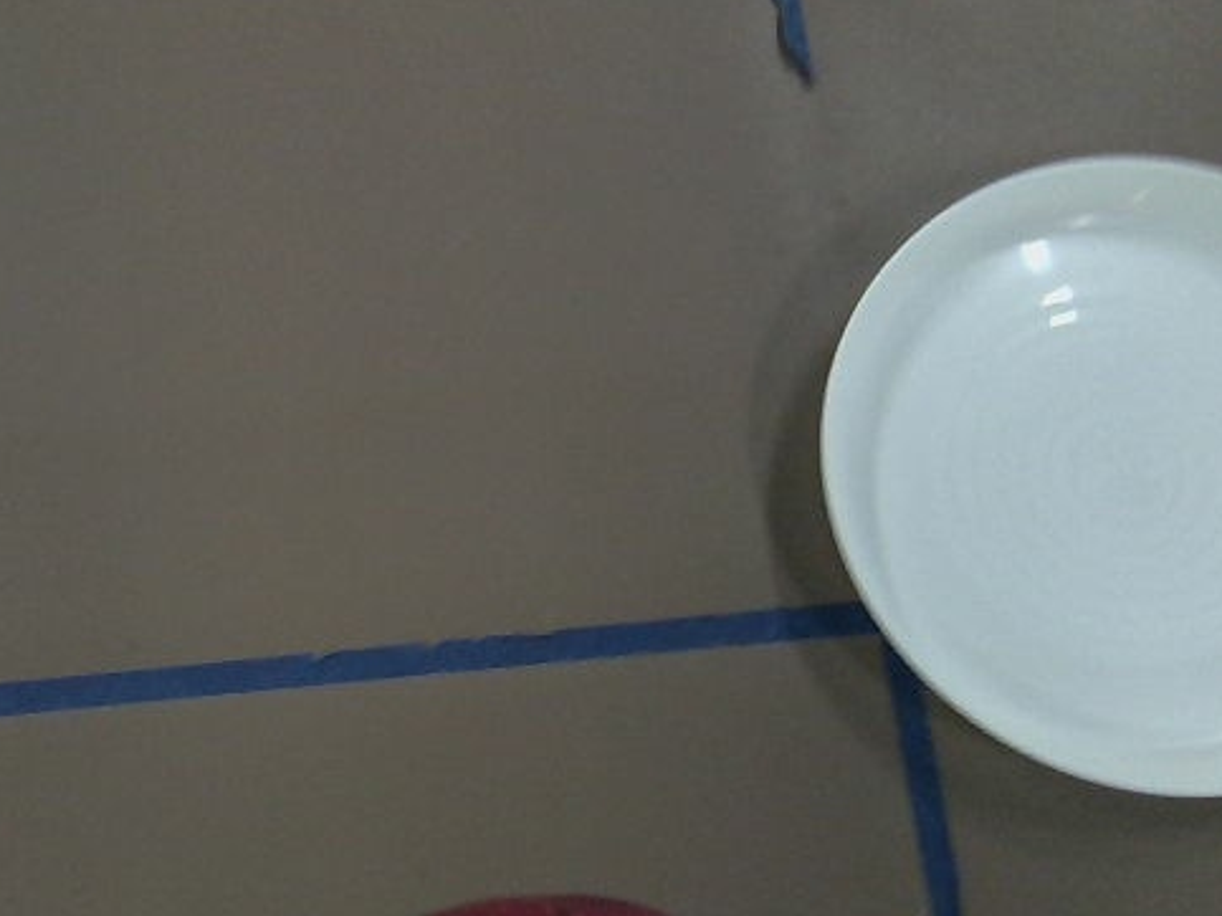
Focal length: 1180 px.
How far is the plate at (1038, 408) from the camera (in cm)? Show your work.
Actual size ≈ 17.1 cm
Edges: (1038, 168), (1038, 757)
Size in the image = 757 - 168 = 589 px
Depth = focal length * actual size / size in the image = 1180 * 17.1 / 589 = 34.3 cm
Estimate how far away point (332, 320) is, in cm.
36.4
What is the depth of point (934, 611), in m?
0.339
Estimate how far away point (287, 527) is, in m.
0.355
